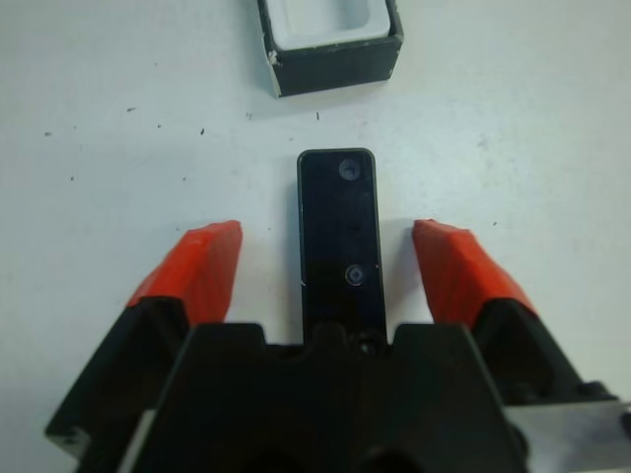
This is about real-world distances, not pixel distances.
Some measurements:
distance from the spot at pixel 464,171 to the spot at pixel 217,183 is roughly 10.0 cm
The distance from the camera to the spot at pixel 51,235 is 11.2 cm.
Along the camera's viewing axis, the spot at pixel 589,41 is 12.8 cm out.
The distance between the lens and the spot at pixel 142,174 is 11.6 cm.
